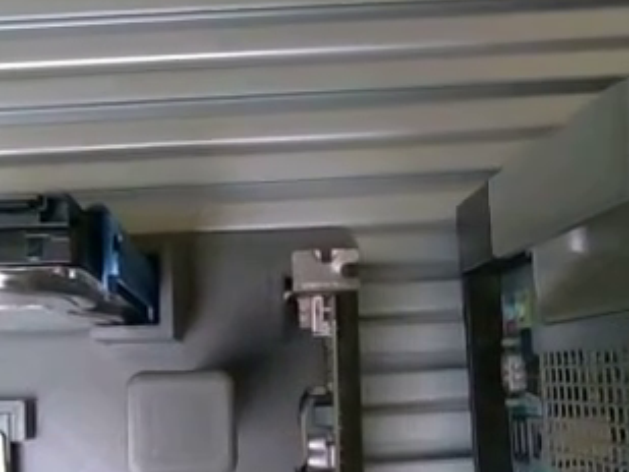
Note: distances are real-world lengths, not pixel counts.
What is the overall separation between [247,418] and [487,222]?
12.8 cm

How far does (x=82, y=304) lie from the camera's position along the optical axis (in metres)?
0.240

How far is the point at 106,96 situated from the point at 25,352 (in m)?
0.121

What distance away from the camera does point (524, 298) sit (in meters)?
0.322

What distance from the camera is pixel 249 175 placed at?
366 millimetres

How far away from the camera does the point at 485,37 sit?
0.387 metres

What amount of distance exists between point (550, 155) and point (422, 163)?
0.119 m

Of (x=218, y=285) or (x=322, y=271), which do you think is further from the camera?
(x=218, y=285)

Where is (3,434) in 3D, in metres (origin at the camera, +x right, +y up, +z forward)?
(-0.131, -0.083, 0.319)

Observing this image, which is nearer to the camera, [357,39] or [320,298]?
[320,298]

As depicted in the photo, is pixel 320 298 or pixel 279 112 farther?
pixel 279 112

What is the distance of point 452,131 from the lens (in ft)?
1.241

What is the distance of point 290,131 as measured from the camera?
371 mm

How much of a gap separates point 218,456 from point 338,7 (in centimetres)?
24.4

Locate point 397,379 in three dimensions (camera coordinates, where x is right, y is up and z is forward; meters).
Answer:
(0.037, -0.064, 0.356)

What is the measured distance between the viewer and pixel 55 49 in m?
0.369

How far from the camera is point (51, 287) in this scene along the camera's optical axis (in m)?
0.210

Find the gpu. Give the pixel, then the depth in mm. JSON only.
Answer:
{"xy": [320, 456], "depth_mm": 271}
